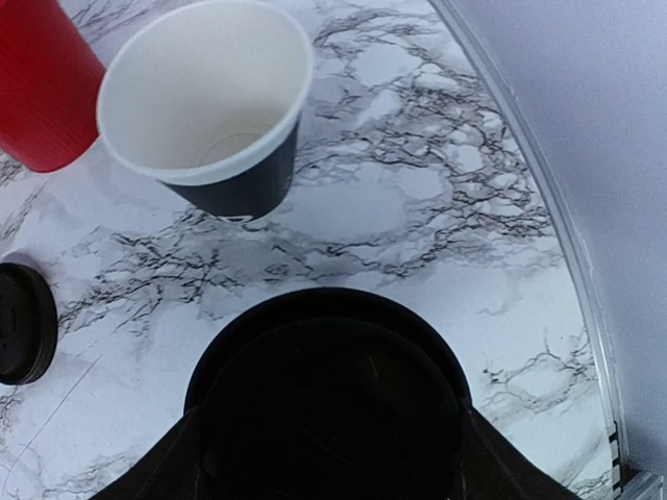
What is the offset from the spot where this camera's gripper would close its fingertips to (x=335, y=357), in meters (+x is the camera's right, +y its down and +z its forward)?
(0.002, -0.021, 0.003)

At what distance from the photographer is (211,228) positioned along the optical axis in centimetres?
21.8

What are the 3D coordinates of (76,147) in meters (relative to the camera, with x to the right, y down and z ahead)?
(-0.184, -0.074, 0.217)

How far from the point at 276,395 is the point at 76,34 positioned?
255 millimetres

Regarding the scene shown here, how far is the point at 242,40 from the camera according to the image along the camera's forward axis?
14.6cm

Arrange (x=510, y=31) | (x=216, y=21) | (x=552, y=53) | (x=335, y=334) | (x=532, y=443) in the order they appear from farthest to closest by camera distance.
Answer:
(x=510, y=31) → (x=552, y=53) → (x=532, y=443) → (x=216, y=21) → (x=335, y=334)

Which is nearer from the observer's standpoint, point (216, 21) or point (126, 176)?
point (216, 21)

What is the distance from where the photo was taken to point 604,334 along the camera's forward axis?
21.6 centimetres

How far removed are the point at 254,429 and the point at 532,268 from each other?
21.4 centimetres

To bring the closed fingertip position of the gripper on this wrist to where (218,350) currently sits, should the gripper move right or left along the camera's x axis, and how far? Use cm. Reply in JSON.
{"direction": "left", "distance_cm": 3.3}

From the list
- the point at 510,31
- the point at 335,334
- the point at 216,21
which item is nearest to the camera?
the point at 335,334

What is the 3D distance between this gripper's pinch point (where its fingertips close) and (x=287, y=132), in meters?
0.10

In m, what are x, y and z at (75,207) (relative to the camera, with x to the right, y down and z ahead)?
(-0.180, -0.028, 0.217)

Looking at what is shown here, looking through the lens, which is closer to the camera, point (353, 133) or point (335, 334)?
point (335, 334)

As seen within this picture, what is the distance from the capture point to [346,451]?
89 mm

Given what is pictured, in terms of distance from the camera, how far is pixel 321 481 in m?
0.09

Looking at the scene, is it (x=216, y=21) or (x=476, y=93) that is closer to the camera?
(x=216, y=21)

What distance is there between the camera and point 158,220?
8.57 inches

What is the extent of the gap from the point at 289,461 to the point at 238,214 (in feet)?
0.43

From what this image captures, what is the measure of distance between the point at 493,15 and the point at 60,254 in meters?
0.43

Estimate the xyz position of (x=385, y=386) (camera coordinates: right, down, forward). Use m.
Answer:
(0.017, 0.039, 0.093)

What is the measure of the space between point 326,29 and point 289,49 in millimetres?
155

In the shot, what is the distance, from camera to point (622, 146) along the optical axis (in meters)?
0.20

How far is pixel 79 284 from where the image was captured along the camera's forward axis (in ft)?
0.68

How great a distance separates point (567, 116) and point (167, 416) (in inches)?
15.12

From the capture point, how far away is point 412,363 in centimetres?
9.5

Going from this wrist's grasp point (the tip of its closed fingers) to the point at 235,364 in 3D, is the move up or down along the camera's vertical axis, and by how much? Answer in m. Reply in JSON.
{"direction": "up", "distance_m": 0.019}
